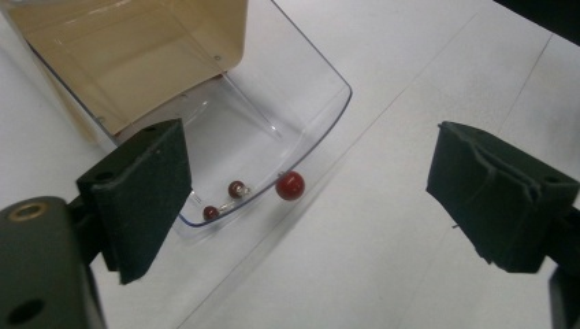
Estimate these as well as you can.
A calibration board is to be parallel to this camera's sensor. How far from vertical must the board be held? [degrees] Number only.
58
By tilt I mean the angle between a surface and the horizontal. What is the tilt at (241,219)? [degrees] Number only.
0
